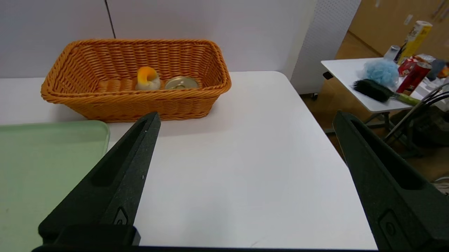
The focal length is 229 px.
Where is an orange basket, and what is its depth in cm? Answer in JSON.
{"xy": [133, 105], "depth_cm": 38.0}
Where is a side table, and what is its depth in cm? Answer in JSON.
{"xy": [350, 70], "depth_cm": 117.4}
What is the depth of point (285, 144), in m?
0.424
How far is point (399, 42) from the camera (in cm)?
239.1
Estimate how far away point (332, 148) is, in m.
0.430
